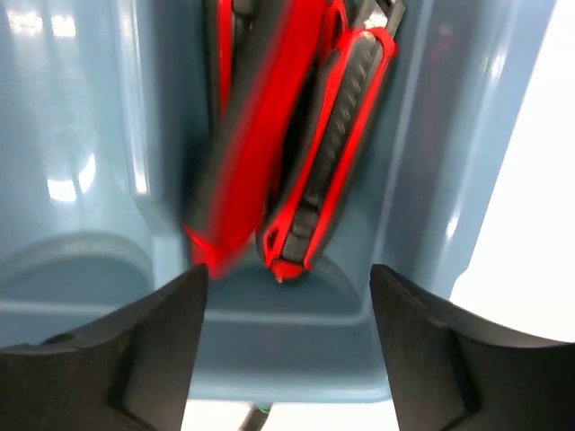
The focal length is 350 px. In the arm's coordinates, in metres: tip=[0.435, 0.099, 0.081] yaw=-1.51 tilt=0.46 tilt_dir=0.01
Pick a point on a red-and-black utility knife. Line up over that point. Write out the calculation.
Red-and-black utility knife: pixel (294, 233)
Spot straight below the gripper: (285, 226)
Offset right in the picture ≈ 0.005 m
Offset up in the picture ≈ -0.004 m
Picture right, in the arm's axes = (cos(yaw), sin(yaw)) = (cos(-1.51), sin(-1.51)) = (0.061, -0.998)
Picture up, in the arm's axes = (-sin(yaw), cos(yaw)) = (0.998, 0.061)
Move = offset right × picture right + offset up × picture up = 0.005 × (0.061, -0.998) + (-0.004) × (0.998, 0.061) = (-0.004, -0.005) m
Target = tip + move = (0.435, 0.099) + (-0.004, -0.005) = (0.431, 0.094) m
Length of the move = √((-0.004)² + (-0.005)²) = 0.006 m
Lined up to begin with (within 0.02 m)? 0.006 < 0.02, so yes
